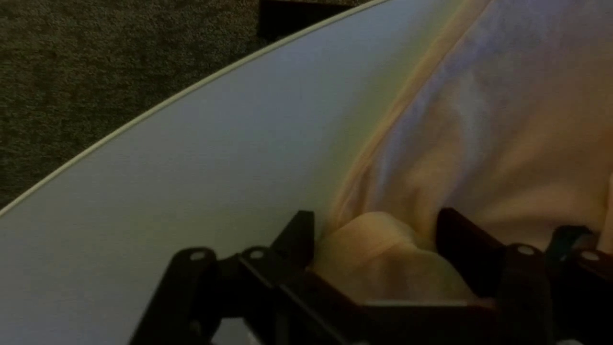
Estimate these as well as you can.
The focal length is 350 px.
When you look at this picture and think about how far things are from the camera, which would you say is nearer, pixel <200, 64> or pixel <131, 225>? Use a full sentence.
Between pixel <200, 64> and pixel <131, 225>, the one closer to the camera is pixel <131, 225>.
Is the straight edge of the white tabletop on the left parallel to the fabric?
The tabletop edge is curved, not straight.
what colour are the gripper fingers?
Black
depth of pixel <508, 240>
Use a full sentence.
From where the picture was taken, pixel <508, 240> is about 6.5 inches away.
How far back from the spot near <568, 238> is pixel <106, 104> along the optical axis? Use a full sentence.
Pixel <106, 104> sits deeper in the scene than the spot near <568, 238>, by 25.2 inches.
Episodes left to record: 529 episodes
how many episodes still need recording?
529 episodes
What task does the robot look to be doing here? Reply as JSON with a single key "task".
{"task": "handling a piece of fabric on a table"}
